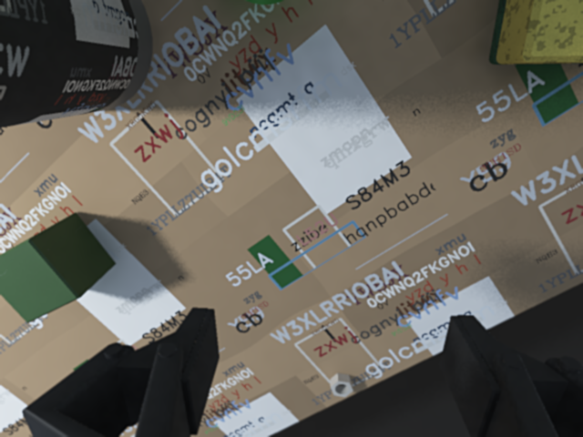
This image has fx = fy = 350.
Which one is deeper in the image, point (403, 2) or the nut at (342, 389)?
the nut at (342, 389)

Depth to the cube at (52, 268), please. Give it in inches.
6.8 inches

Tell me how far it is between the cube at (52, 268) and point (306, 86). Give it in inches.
5.9 inches

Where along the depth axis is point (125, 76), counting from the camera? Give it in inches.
5.9 inches

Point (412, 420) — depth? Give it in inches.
21.3 inches

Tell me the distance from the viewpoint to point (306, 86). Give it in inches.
6.6 inches

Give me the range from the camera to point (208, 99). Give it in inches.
6.8 inches

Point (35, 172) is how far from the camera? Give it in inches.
7.6 inches

